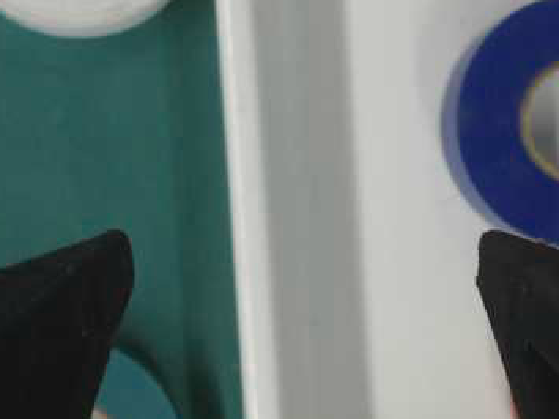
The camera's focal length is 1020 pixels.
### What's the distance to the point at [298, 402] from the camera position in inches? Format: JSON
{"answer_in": 11.5}

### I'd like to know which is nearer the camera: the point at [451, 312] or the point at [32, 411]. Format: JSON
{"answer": "point at [32, 411]"}

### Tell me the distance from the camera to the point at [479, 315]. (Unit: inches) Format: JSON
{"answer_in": 12.3}

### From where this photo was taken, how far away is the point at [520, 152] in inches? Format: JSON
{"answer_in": 11.6}

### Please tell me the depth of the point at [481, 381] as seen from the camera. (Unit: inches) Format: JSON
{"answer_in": 12.3}

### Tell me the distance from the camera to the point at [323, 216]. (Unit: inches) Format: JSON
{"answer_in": 12.1}

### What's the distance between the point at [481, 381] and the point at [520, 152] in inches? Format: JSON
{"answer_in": 2.9}

